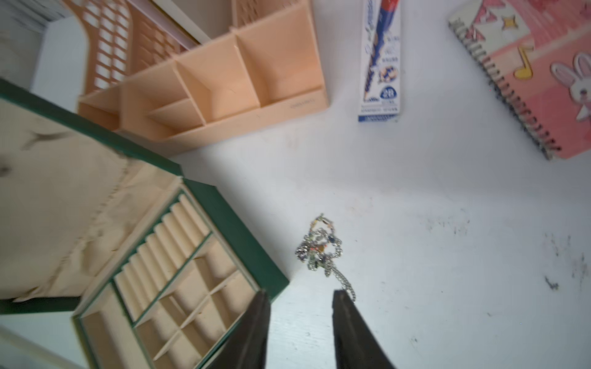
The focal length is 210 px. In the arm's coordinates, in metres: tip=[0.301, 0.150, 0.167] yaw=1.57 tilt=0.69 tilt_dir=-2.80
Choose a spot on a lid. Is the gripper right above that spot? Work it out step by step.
Lid: at (83, 182)
Going straight down, the gripper lands at: (334, 254)
Gap right in the image ~ -0.250 m
Gap up in the image ~ 0.072 m
Image right, in the arm's axes = (cos(yaw), sin(yaw)) = (cos(1.57), sin(1.57)) = (0.001, 1.000)
Image up, in the arm's axes = (-sin(yaw), cos(yaw)) = (-1.000, 0.001)
Move = gap right * image right + gap up * image up = -0.250 * (0.001, 1.000) + 0.072 * (-1.000, 0.001) = (-0.072, -0.250) m
Target = tip + move = (0.301, 0.150) + (-0.072, -0.250) = (0.229, -0.100) m
Distance to move = sqrt((-0.072)**2 + (-0.250)**2) = 0.260 m
Lined up (within 0.02 m)? 0.260 >= 0.02, so no
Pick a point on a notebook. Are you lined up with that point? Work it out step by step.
Notebook: at (526, 39)
Going straight down, the gripper lands at: (334, 254)
Gap right in the image ~ 0.212 m
Gap up in the image ~ 0.220 m
Image right, in the arm's axes = (cos(yaw), sin(yaw)) = (cos(1.57), sin(1.57)) = (0.001, 1.000)
Image up, in the arm's axes = (-sin(yaw), cos(yaw)) = (-1.000, 0.001)
Move = gap right * image right + gap up * image up = 0.212 * (0.001, 1.000) + 0.220 * (-1.000, 0.001) = (-0.220, 0.212) m
Target = tip + move = (0.301, 0.150) + (-0.220, 0.212) = (0.081, 0.362) m
Distance to move = sqrt((-0.220)**2 + 0.212**2) = 0.306 m
Lined up (within 0.02 m)? 0.306 >= 0.02, so no
